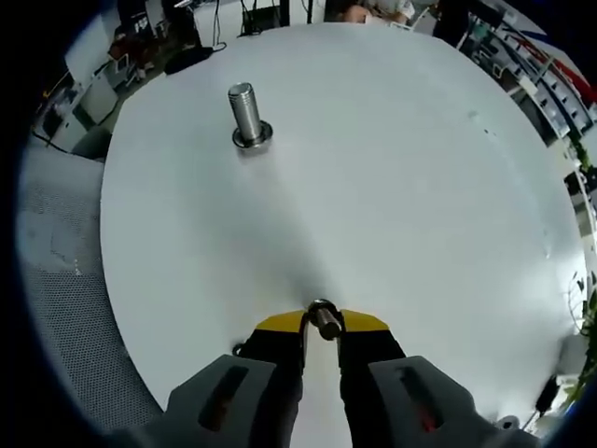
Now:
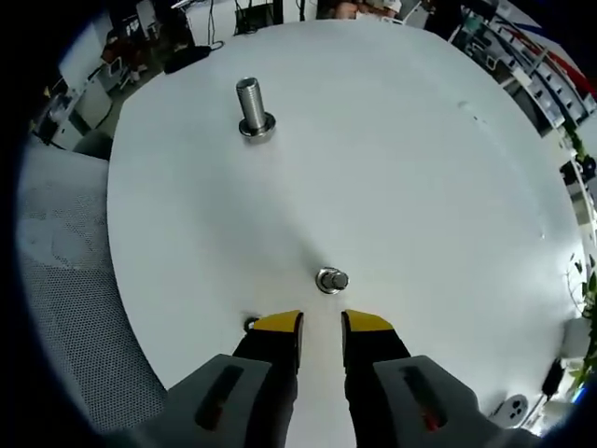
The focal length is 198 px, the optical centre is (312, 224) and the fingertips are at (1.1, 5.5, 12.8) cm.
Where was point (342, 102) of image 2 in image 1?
[345, 109]
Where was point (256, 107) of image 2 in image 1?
[251, 116]
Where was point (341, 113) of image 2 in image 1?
[344, 121]
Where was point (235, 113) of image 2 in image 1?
[229, 121]
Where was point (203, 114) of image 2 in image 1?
[199, 120]
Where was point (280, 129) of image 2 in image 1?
[276, 138]
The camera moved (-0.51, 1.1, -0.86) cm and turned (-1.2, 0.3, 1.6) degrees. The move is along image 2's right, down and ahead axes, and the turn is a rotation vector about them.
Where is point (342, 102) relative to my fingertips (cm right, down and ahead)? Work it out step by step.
In image 1: (345, 109)
Lens distortion: too large to triangulate
Estimated depth ~ 20.8 cm
Right of the camera ~ 3.7 cm
Down from the camera ~ -15.2 cm
Offset = (right, down, depth) - fingertips = (3.7, -15.2, 20.8) - (1.1, 5.5, 12.8) = (2.6, -20.7, 8.0) cm
Between the fingers? no
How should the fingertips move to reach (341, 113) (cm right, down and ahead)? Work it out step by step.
In image 1: (344, 121)
Lens distortion: too large to triangulate
Estimated depth ~ 20.1 cm
Right of the camera ~ 3.4 cm
Down from the camera ~ -12.9 cm
Offset = (right, down, depth) - fingertips = (3.4, -12.9, 20.1) - (1.1, 5.5, 12.8) = (2.3, -18.4, 7.3) cm
Between the fingers? no
